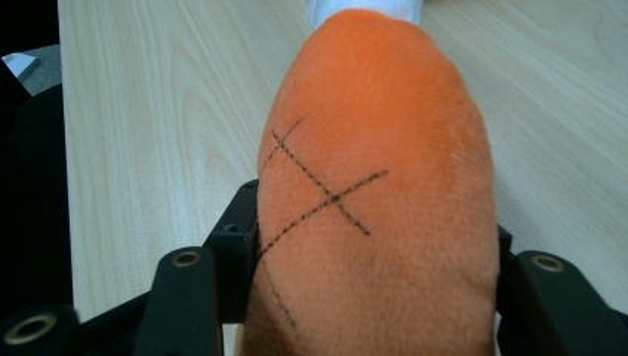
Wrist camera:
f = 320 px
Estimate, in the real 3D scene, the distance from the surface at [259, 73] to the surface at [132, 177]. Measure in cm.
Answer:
7.8 cm.
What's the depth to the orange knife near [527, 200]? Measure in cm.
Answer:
Not in the image.
